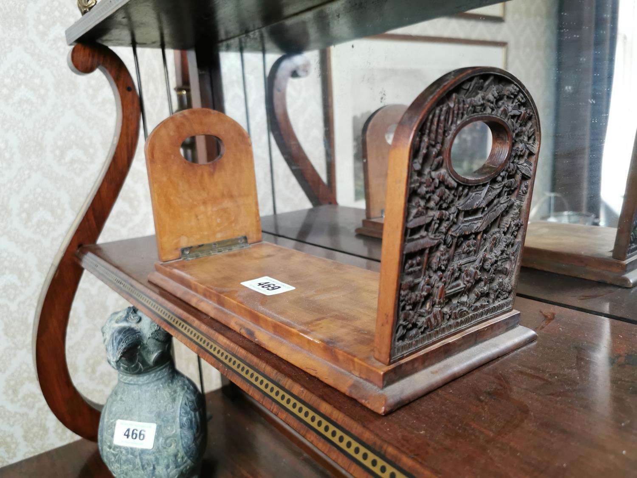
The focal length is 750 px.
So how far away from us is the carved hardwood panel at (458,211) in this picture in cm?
About 46.0 cm.

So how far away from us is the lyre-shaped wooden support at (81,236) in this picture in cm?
About 87.1 cm.

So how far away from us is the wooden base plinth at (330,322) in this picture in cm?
About 51.5 cm.

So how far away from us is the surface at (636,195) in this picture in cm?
About 56.6 cm.

